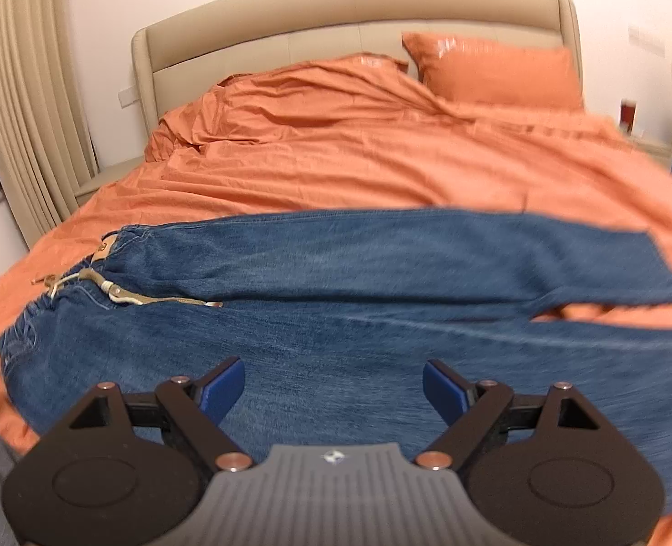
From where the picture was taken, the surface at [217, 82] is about 116.1 centimetres away.
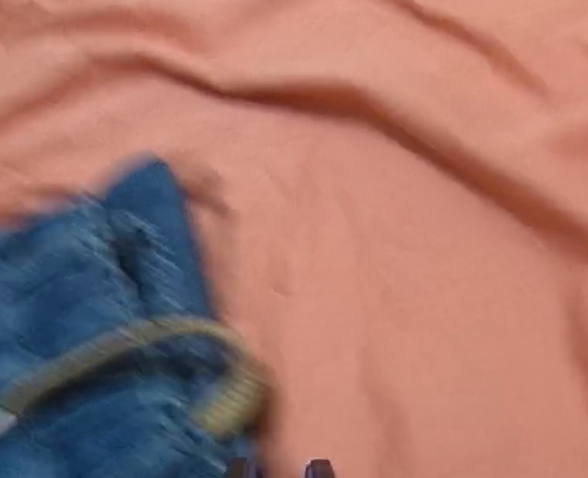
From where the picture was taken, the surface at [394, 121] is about 26.8 centimetres away.
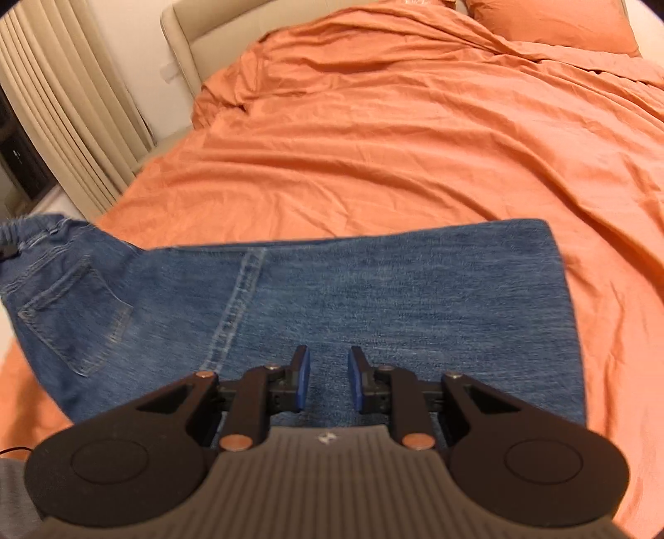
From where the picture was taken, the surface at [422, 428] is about 6.2 centimetres away.
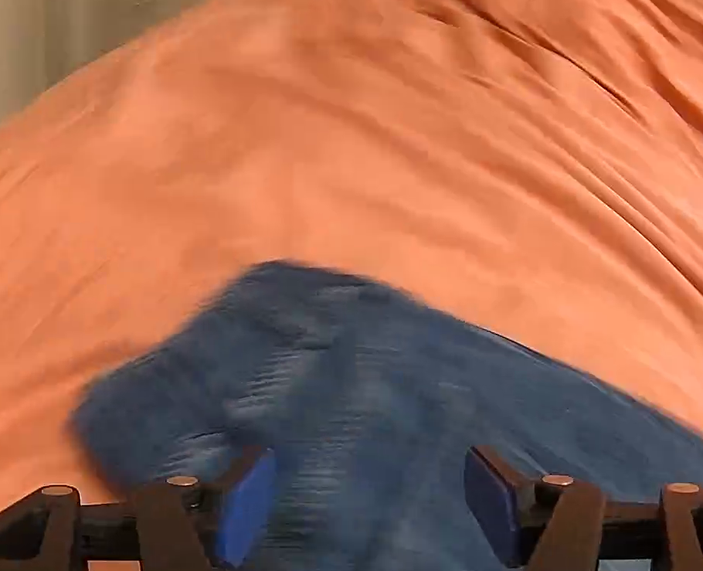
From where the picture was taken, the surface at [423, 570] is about 21.6 centimetres away.
